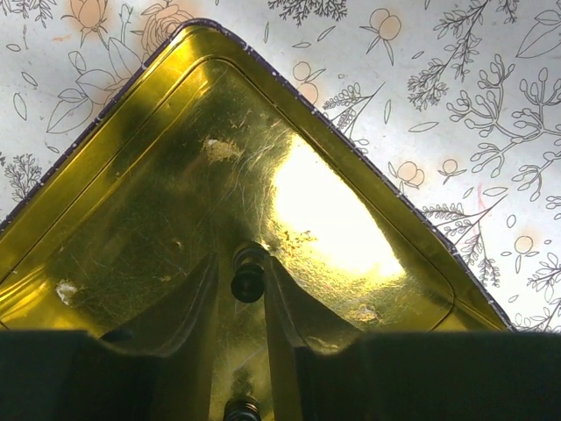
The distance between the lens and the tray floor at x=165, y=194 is 173 mm.
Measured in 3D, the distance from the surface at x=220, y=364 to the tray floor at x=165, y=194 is 89 mm.
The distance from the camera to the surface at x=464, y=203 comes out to 190 mm.
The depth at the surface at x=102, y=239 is 173 mm.
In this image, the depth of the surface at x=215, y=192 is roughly 175 mm.
